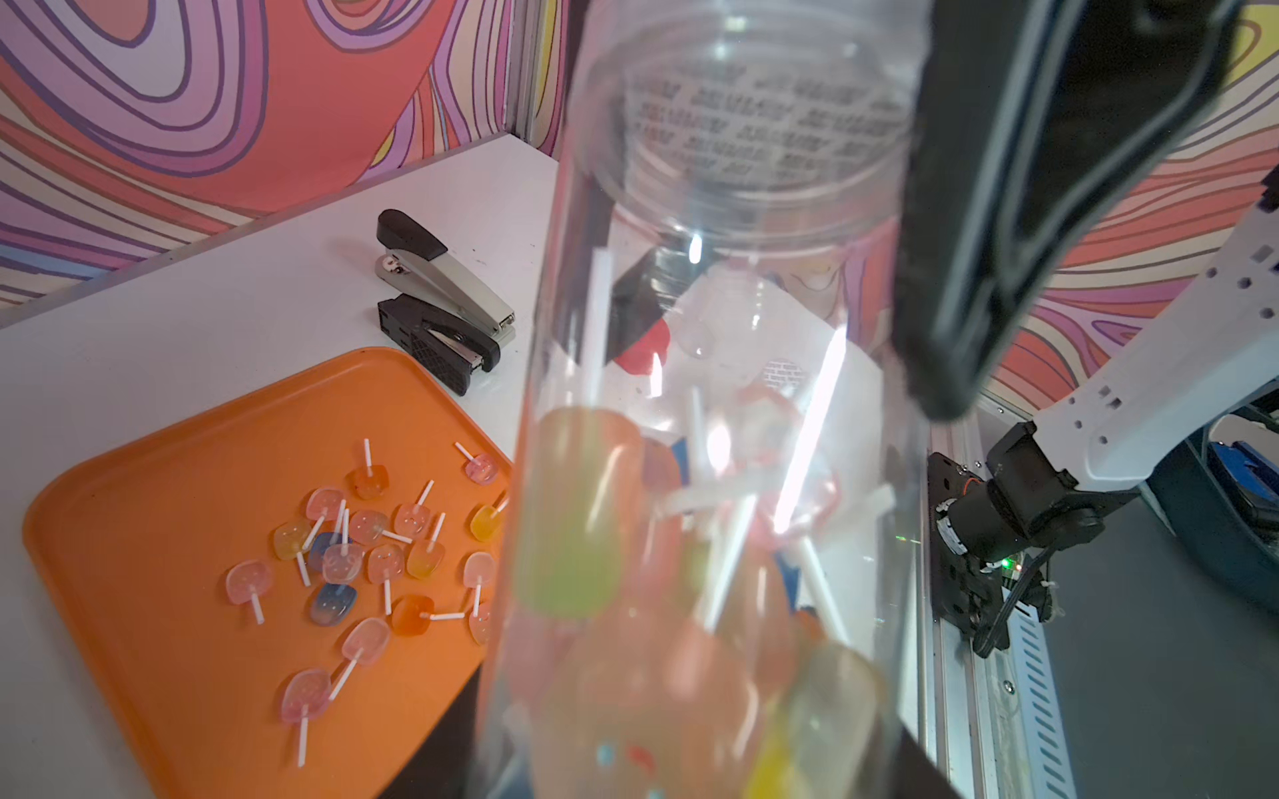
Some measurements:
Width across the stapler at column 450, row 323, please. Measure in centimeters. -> Roughly 8.9 cm.
